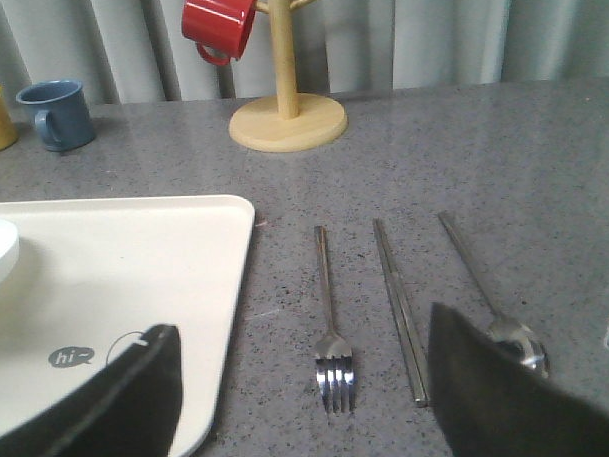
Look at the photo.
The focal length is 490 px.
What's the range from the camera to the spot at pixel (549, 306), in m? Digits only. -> 0.355
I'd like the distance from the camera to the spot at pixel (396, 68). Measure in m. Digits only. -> 0.683
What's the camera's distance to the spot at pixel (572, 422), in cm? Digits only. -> 7.2
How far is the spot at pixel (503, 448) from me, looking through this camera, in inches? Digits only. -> 3.2
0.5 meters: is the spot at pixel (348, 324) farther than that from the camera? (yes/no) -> no
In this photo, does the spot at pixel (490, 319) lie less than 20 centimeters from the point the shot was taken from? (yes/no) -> no
